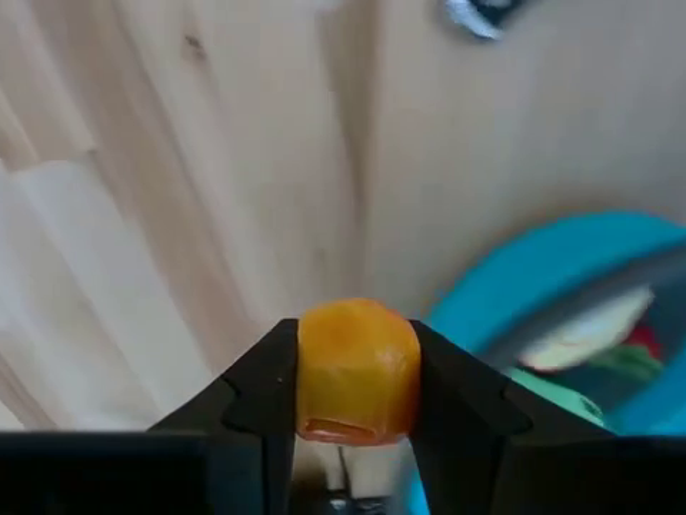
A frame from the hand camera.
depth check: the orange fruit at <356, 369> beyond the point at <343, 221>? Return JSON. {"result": false}
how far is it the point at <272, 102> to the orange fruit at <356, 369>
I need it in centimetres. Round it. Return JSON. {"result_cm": 16}
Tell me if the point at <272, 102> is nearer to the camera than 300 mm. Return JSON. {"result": true}
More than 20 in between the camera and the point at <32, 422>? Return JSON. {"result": false}
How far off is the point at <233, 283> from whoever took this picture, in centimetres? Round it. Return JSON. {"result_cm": 25}
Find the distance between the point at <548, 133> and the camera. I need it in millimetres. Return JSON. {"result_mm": 185}
